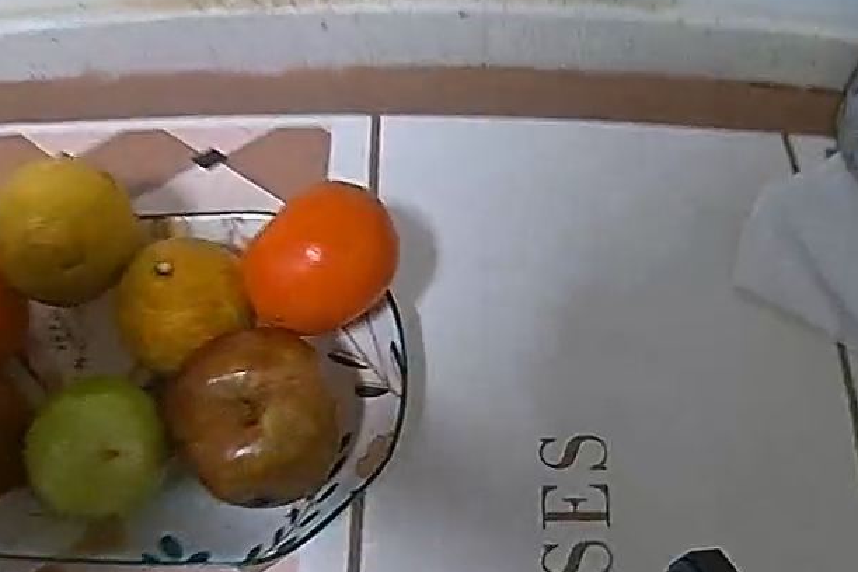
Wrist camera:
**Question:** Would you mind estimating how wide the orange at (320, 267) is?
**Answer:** 6.0 cm

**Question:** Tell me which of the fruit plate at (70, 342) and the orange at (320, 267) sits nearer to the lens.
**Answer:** the orange

